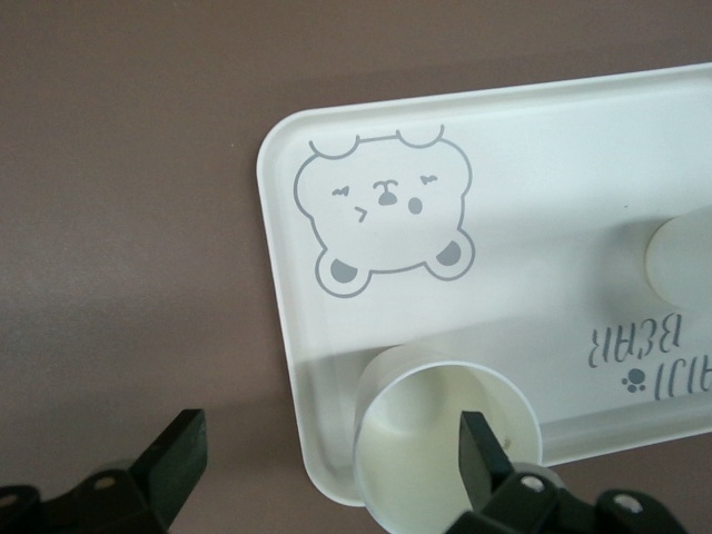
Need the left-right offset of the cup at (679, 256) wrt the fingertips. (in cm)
19.6 centimetres to the right
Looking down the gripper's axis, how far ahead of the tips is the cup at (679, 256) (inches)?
3.6 inches
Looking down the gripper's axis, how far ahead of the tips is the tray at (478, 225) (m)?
0.095 metres
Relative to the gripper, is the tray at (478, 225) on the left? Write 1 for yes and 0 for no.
0
